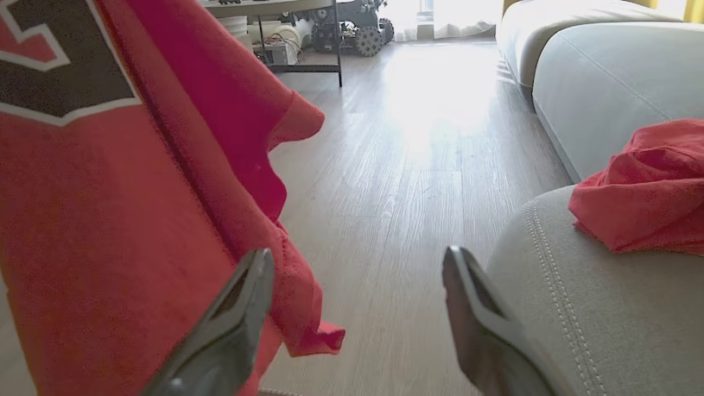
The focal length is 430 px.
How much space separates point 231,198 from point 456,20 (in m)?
3.86

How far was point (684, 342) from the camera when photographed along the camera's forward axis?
272mm

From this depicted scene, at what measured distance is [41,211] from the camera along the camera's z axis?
0.13 metres

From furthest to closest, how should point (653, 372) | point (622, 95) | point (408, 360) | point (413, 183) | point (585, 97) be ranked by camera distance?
point (413, 183)
point (585, 97)
point (622, 95)
point (408, 360)
point (653, 372)

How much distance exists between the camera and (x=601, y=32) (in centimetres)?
122.7

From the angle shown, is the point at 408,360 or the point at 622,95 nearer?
the point at 408,360

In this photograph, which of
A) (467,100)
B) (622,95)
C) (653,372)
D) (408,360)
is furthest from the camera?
(467,100)

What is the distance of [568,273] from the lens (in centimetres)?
35.9

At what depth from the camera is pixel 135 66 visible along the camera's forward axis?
14.2 cm

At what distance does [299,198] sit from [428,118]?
80.0 cm

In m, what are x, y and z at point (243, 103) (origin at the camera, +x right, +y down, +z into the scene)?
(-0.041, -0.036, 0.161)

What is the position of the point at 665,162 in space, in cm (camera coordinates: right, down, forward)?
(23.8, -2.7, 32.1)

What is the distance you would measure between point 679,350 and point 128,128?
13.05 inches

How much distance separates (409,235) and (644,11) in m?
1.36

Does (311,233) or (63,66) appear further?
(311,233)

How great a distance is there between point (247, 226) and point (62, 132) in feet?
0.21

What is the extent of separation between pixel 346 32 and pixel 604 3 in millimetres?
1873

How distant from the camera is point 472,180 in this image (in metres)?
1.27

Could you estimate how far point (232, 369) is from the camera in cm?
8.3

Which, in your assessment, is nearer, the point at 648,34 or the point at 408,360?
the point at 408,360

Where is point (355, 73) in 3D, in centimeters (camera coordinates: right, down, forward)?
(2.0, -77.1, 265.2)

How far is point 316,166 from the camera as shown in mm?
1456

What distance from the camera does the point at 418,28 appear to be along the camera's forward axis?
3.67 metres
